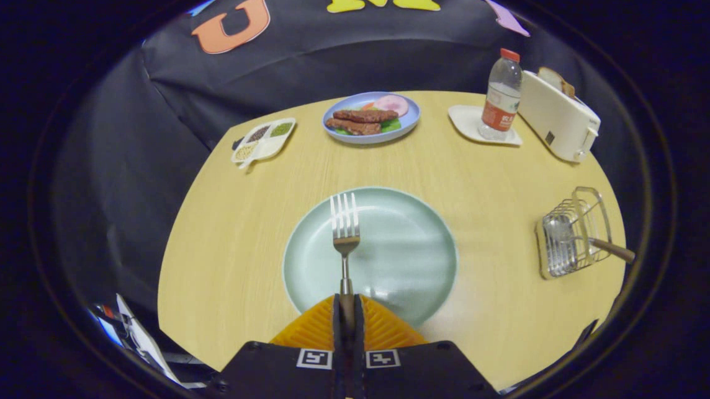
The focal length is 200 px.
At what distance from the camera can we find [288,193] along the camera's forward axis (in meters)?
0.336

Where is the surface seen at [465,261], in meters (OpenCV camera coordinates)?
(0.139, 0.086, 0.212)

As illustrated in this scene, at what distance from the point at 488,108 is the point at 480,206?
0.209 metres

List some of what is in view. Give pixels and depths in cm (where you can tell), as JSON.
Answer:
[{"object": "fork", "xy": [344, 228]}, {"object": "plate", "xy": [406, 256], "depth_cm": 23.0}, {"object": "wire cutlery holder", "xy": [574, 232]}]

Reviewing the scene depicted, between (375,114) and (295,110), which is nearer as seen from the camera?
(375,114)

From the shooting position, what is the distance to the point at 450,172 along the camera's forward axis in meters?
0.298

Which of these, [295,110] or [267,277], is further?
[295,110]

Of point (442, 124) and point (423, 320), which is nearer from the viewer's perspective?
point (423, 320)

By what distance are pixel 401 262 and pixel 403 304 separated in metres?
0.060

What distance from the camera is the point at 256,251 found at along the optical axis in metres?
0.281

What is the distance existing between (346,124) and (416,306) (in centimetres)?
37.2

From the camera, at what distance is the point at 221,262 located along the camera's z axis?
11.04 inches

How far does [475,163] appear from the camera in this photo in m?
0.299

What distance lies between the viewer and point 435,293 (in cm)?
18.9

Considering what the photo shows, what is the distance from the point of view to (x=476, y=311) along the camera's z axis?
0.550 ft

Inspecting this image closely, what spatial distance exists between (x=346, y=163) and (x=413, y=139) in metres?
0.143

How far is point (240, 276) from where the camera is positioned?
0.258 m

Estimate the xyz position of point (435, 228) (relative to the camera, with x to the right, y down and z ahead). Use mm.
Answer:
(102, 41, 237)
